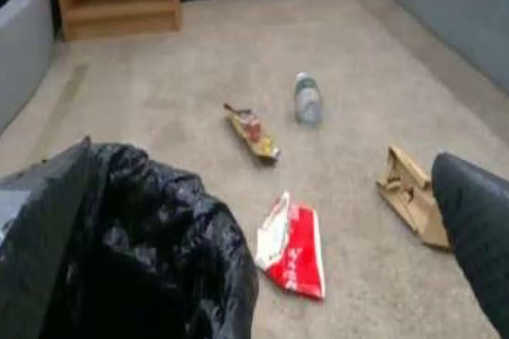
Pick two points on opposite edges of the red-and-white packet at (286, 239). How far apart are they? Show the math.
Actual size ~ 14.2 cm
Edge pixels: (281, 195), (292, 291)
Size in pixels = sqrt((292 - 281)**2 + (291 - 195)**2) = 97 px
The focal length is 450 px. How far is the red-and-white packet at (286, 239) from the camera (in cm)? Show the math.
Distance from the camera = focal length * actual size / size in pixels = 450 * 14.2 / 97 = 65.9 cm
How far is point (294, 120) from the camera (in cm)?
102.8
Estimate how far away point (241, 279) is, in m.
0.247
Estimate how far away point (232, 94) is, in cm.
114.7
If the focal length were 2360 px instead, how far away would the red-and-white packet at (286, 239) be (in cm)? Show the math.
Distance from the camera = focal length * actual size / size in pixels = 2360 * 14.2 / 97 = 345.5 cm
